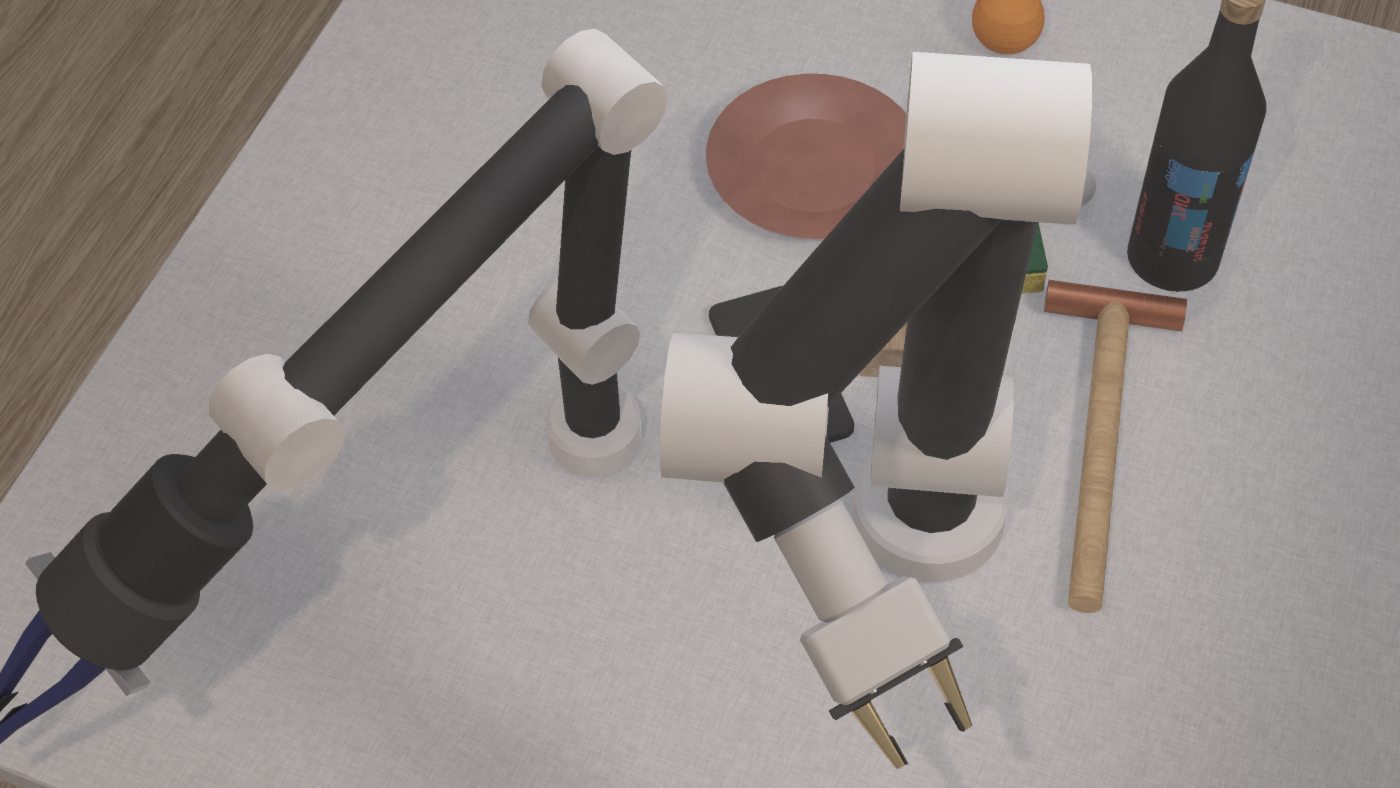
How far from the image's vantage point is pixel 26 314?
2605mm

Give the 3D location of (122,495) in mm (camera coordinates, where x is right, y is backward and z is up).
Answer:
(-444, -1630, -78)

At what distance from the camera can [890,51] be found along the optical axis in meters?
1.880

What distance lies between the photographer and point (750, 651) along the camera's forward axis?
5.074ft

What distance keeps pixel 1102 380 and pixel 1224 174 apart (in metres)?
0.182

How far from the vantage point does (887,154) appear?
1801 mm

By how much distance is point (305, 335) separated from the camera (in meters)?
1.714

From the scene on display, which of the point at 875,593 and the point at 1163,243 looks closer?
the point at 875,593

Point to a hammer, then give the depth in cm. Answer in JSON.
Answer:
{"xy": [1104, 415], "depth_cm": 162.8}

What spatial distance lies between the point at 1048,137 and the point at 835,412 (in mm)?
583

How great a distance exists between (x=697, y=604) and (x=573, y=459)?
14.9 cm

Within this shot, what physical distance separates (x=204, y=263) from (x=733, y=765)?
0.628 metres

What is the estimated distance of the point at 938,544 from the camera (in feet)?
5.101

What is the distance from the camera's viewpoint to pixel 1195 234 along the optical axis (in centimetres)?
166.4

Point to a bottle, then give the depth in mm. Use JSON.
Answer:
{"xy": [1200, 157], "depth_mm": 1591}

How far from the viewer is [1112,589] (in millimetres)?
1571

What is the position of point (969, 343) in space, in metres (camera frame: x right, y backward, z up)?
(0.165, -1.296, 0.031)

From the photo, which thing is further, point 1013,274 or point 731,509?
point 731,509

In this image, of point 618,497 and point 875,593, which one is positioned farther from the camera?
point 618,497
